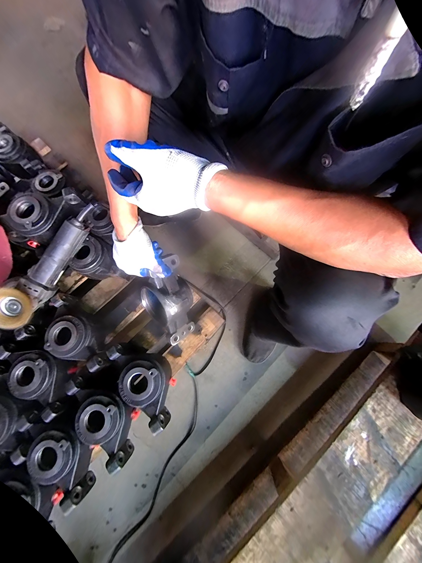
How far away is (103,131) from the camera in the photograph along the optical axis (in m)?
0.31

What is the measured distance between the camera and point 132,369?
471 mm

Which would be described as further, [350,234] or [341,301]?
[341,301]

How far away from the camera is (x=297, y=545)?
0.44 meters

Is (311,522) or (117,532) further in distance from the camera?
(117,532)

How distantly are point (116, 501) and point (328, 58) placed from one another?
1007 millimetres

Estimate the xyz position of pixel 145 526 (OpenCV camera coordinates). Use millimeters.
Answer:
(-186, 695, 561)

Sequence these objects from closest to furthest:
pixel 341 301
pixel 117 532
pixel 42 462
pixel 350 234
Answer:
pixel 350 234
pixel 341 301
pixel 42 462
pixel 117 532

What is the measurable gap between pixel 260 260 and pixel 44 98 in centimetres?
136.3

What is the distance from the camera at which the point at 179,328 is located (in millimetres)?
525

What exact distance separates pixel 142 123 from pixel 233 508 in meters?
0.95

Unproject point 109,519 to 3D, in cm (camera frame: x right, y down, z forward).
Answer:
(-29.0, 67.8, 56.5)

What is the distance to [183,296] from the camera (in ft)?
1.58

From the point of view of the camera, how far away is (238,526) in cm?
54.3

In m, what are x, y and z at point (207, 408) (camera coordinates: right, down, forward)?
(-0.011, 0.400, 0.625)

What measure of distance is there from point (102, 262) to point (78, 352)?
24.0cm

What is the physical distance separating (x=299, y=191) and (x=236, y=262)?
0.52m

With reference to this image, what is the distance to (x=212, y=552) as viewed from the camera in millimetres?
535

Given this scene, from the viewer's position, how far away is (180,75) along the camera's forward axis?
264 millimetres

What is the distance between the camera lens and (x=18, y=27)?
3.592 ft

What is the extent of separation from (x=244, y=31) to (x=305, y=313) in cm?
29.1

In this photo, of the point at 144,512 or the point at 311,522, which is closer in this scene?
the point at 311,522

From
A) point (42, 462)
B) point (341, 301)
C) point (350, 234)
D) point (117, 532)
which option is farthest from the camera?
point (117, 532)
